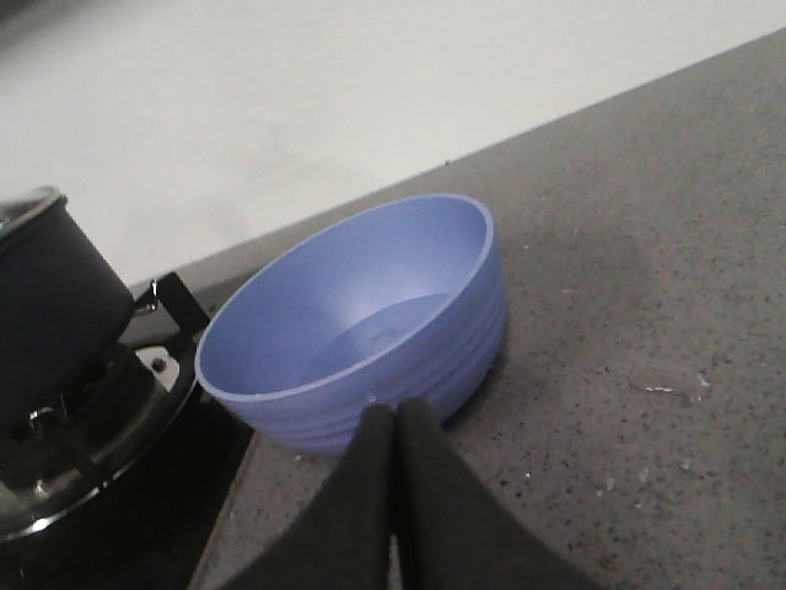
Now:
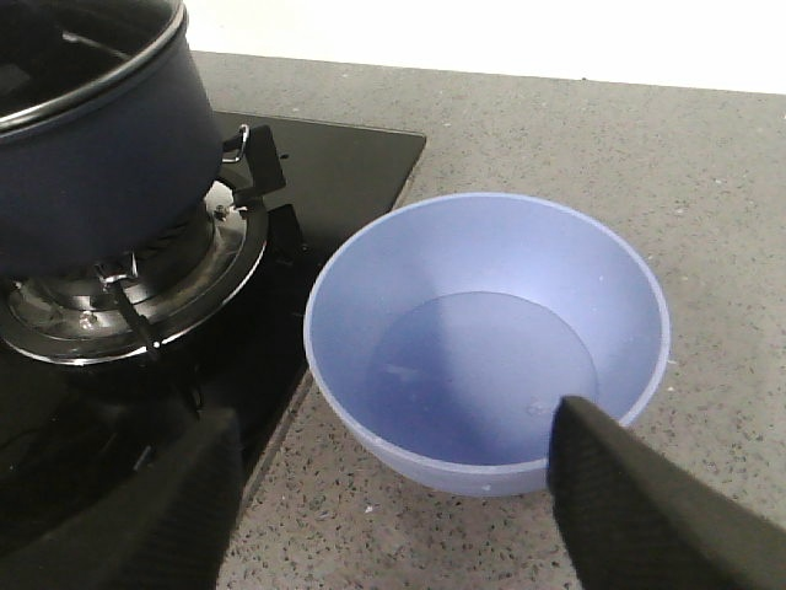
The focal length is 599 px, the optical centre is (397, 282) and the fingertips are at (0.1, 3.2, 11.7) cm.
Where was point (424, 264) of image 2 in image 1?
[320, 304]
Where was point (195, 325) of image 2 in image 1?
[140, 454]
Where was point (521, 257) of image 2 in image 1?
[397, 261]
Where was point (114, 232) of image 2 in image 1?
[35, 380]
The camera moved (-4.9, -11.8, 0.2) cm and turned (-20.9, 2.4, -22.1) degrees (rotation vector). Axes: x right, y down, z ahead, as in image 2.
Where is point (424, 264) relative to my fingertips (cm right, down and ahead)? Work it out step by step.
In image 1: (320, 304)
Lens distortion: small
With the camera's turn undone = (320, 304) rotated by (20.9, -2.4, 22.1) degrees = (330, 44)
Shift in y = 44 - 264 = -220 px
Pixels from centre = 44 - 282 = -238 px
Depth = (focal length × move down - pixels from centre × move ahead) / shift = (599 × (-11.8) - (-238) × 0.2) / (-220) = (-7068.2 - (-47.6)) / (-220) = -7020.6 / (-220) = 31.9 cm
Right of the camera = (x - centre x) × depth / focal length = (424 - 397) × 31.9 / 599 = 1.4 cm
Down from the camera = (y - centre y) × depth / focal length = (264 - 282) × 31.9 / 599 = -1.0 cm
Offset = (right, down, depth) - fingertips = (1.4, -1.0, 31.9) - (0.1, 3.2, 11.7) = (1.3, -4.2, 20.2) cm
Between the fingers? no
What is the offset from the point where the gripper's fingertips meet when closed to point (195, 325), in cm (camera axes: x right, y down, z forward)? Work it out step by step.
In image 1: (140, 454)
Lens distortion: small
With the camera's turn undone = (140, 454) rotated by (20.9, -2.4, 22.1) degrees = (107, 122)
Shift in y = 122 - 325 = -203 px
Pixels from centre = 122 - 282 = -160 px
Depth = (focal length × move down - pixels from centre × move ahead) / shift = (599 × (-11.8) - (-160) × 0.2) / (-203) = (-7068.2 - (-32)) / (-203) = -7036.2 / (-203) = 34.7 cm
Right of the camera = (x - centre x) × depth / focal length = (195 - 397) × 34.7 / 599 = -11.7 cm
Down from the camera = (y - centre y) × depth / focal length = (325 - 282) × 34.7 / 599 = 2.5 cm
Offset = (right, down, depth) - fingertips = (-11.7, 2.5, 34.7) - (0.1, 3.2, 11.7) = (-11.8, -0.7, 23.0) cm
Between the fingers? no
